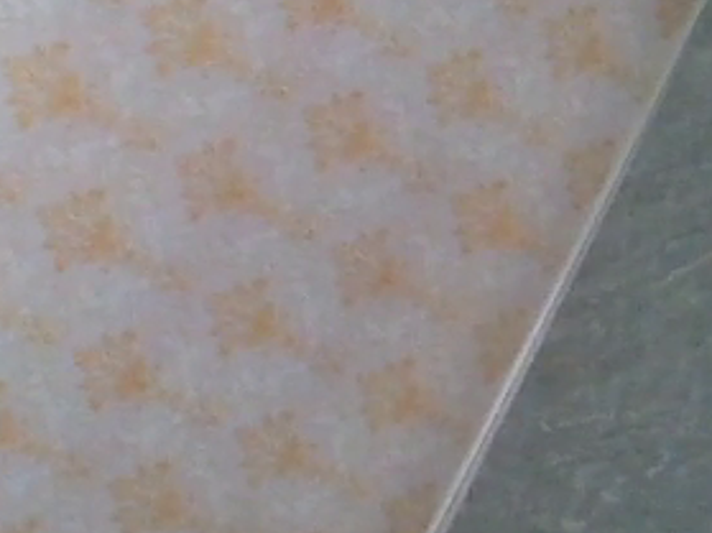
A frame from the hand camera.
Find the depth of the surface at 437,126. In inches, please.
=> 28.1
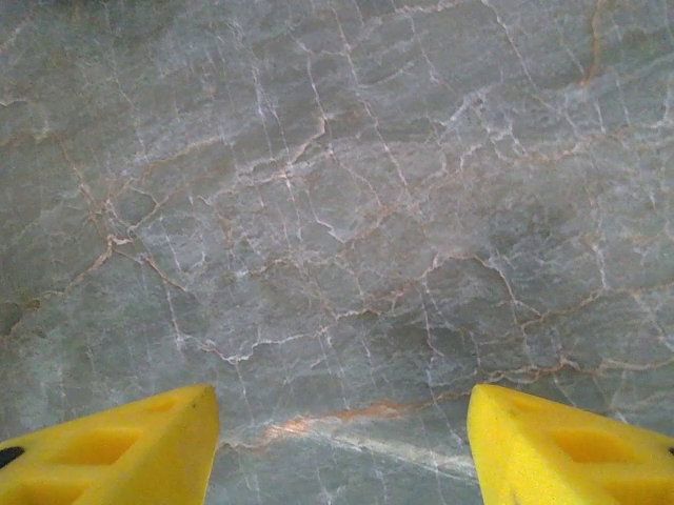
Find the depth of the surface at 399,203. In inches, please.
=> 5.1
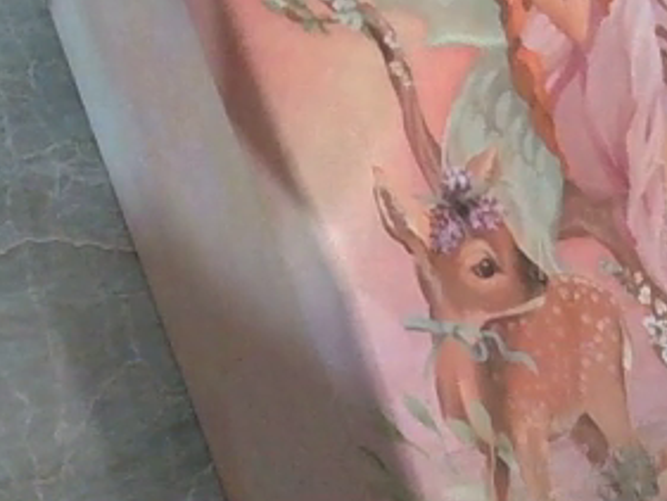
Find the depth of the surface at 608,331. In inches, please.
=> 6.7
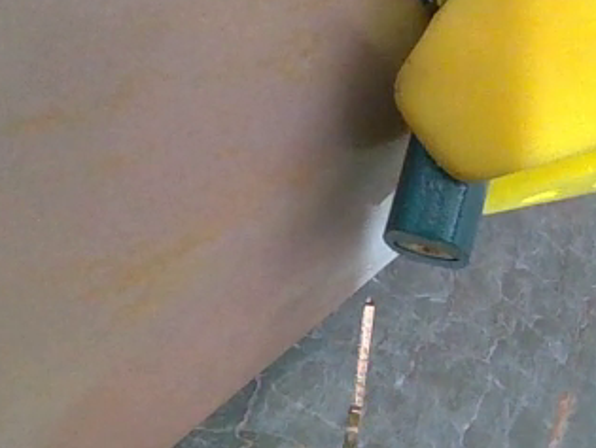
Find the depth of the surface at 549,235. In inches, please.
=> 12.1
